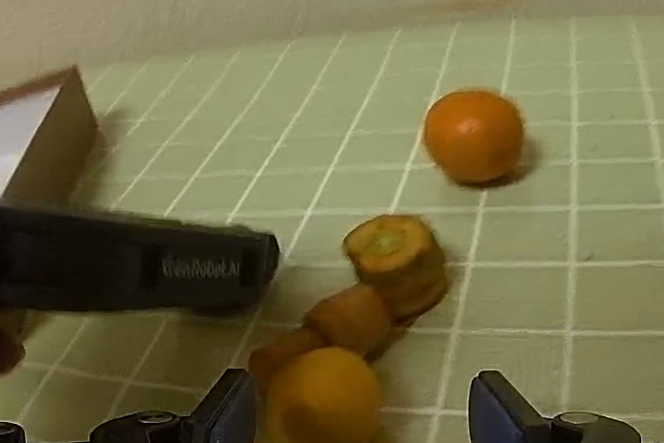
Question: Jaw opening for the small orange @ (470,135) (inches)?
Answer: 1.7 inches

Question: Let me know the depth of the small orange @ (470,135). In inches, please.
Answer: 11.3 inches

